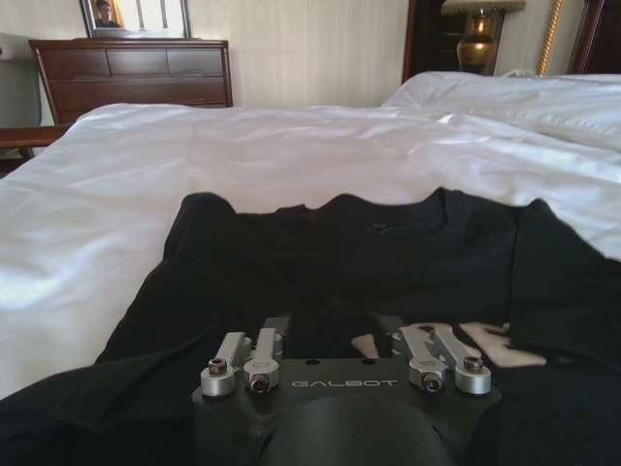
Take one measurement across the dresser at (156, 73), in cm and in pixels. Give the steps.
True span ≈ 115.1 cm
Edges: (42, 83), (229, 67)
Apparent span = √((229 - 42)² + (83 - 67)²) = 188 px
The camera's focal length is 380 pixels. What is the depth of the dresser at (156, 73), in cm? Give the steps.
Distance from the camera = focal length × true span / apparent span = 380 × 115.1 / 188 = 232.6 cm
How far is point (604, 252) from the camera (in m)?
0.380
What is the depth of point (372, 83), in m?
3.394
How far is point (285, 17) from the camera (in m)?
2.995
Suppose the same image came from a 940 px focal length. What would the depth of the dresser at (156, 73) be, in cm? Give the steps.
Distance from the camera = focal length × true span / apparent span = 940 × 115.1 / 188 = 575.5 cm
